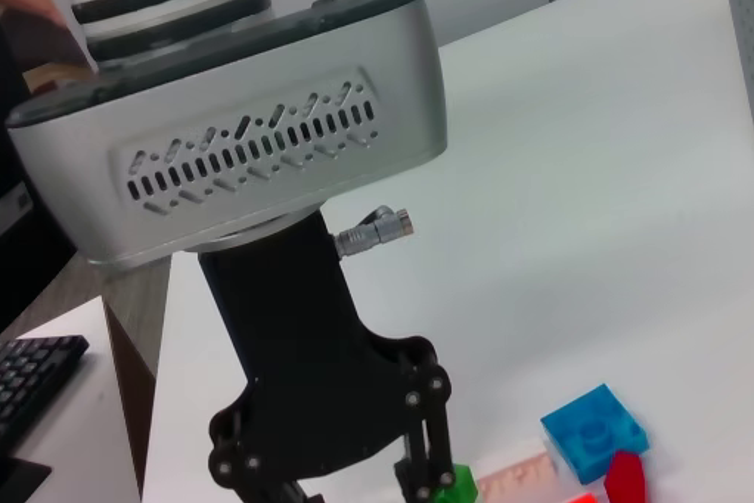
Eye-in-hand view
> Starting your eye at the green block at <465, 475> in the image and moving it to the blue square block at <589, 429>, does your gaze move right or left?
right
> If this photo were mirrored top-to-bottom, would the green block at <465, 475> appear on the left or right of the blue square block at <589, 429>?
left
